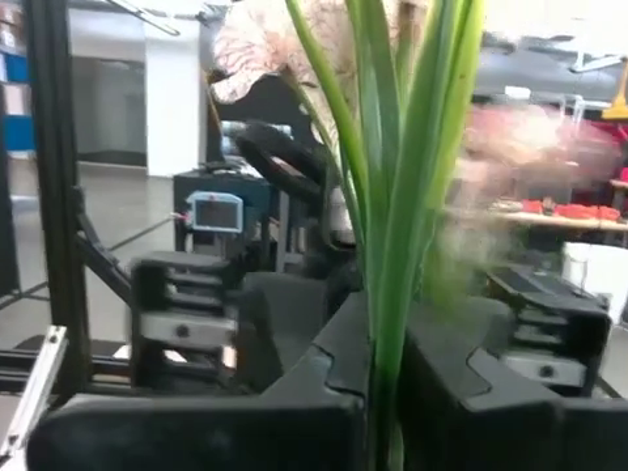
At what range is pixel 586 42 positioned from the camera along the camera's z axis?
3.772 m

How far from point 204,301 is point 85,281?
0.480 metres

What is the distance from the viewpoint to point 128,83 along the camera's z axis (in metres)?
4.784

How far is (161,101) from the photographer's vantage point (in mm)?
4866

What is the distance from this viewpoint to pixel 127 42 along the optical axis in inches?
183.91

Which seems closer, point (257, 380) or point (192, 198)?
point (257, 380)

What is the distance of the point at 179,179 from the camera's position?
2556 millimetres

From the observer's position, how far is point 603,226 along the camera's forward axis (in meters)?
2.697

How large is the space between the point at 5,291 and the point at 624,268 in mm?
3778

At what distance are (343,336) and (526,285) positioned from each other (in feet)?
0.383

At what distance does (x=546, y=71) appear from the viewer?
382.0cm

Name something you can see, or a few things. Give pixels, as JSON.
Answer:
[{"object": "blossoms", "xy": [263, 47]}]

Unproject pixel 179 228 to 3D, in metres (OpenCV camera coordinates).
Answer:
(-0.825, -0.044, 2.677)

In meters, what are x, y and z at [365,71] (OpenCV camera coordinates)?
(0.010, -0.033, 0.084)

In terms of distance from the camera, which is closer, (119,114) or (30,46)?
(30,46)

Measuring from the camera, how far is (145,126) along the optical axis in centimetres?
491.8

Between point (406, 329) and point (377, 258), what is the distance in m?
0.015

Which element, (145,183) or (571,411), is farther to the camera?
(145,183)
